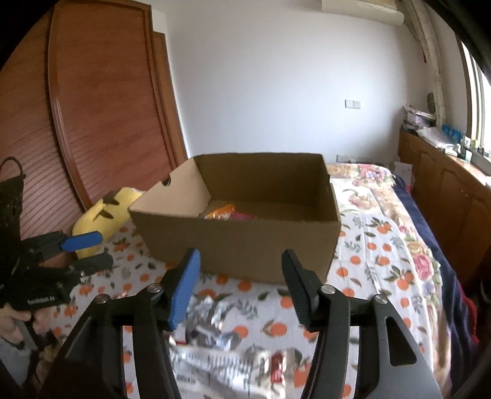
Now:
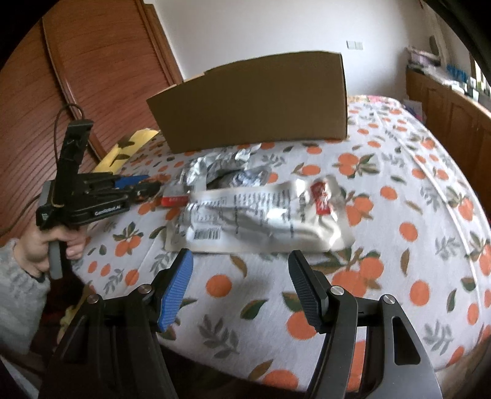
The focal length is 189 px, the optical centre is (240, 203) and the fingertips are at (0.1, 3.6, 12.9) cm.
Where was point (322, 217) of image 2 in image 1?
[274, 384]
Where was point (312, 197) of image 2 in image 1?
[270, 368]
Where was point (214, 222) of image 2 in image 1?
[192, 373]
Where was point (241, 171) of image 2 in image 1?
[216, 331]
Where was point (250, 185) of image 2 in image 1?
[222, 347]
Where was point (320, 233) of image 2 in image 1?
[269, 396]
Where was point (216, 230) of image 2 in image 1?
[193, 379]
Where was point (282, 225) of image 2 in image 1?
[242, 390]
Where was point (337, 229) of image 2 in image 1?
[283, 392]
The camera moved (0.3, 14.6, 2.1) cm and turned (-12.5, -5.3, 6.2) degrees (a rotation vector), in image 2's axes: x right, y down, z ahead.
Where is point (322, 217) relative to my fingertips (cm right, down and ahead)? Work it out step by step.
In image 1: (274, 384)
Lens distortion: too large to triangulate
Estimated depth ~ 14.2 cm
Right of the camera ~ 6.6 cm
Down from the camera ~ 1.2 cm
From the fingertips = (right, down, depth) - fingertips = (6.6, 1.2, 14.2) - (0.1, 3.6, 12.9) = (6.5, -2.4, 1.3) cm
Between the fingers? no
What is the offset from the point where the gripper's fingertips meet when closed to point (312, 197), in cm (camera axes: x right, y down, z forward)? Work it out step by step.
In image 1: (270, 368)
Lens distortion: too large to triangulate
Estimated depth ~ 15.7 cm
Right of the camera ~ 6.3 cm
Down from the camera ~ -0.5 cm
From the fingertips = (right, down, depth) - fingertips = (6.3, -0.5, 15.7) - (0.1, 3.6, 12.9) = (6.2, -4.1, 2.8) cm
Between the fingers? no
